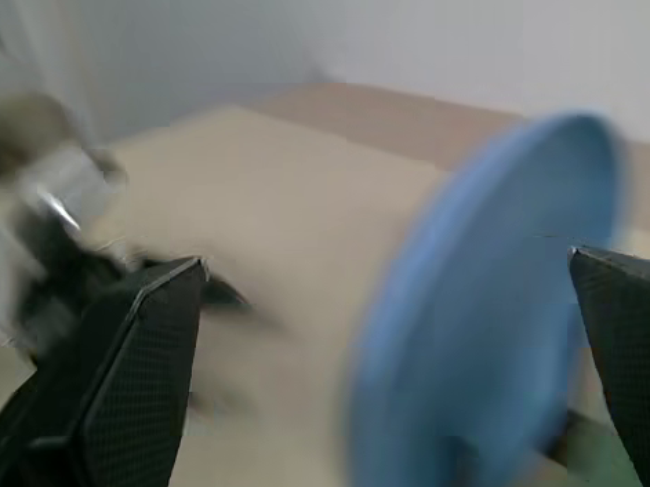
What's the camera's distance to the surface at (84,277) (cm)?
30.6 centimeters.
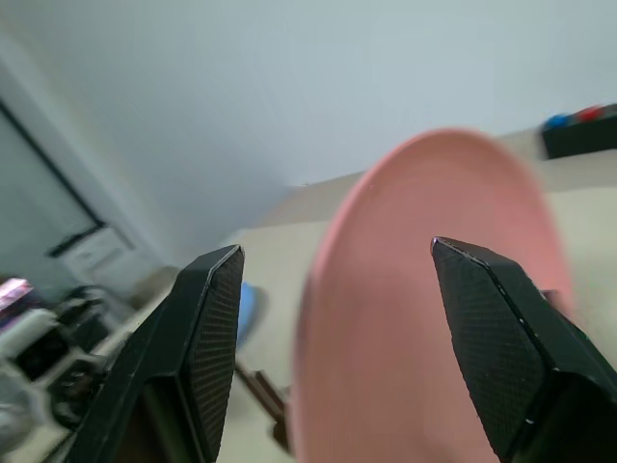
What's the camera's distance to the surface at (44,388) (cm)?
30.5 centimeters.
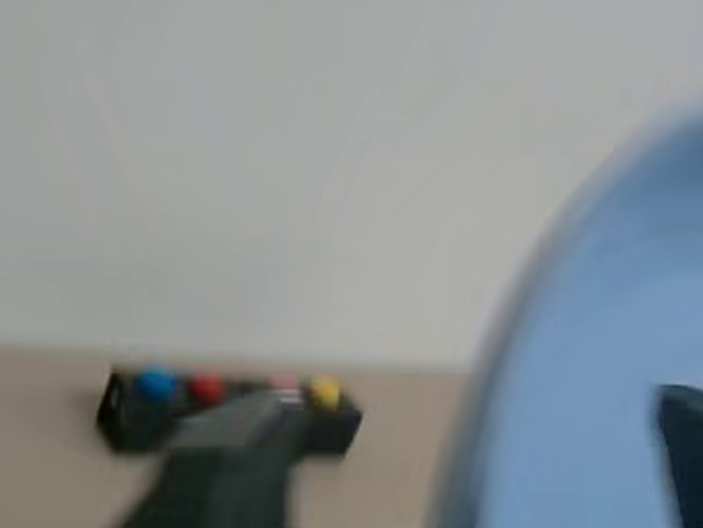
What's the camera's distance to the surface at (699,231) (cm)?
17.7 centimeters.
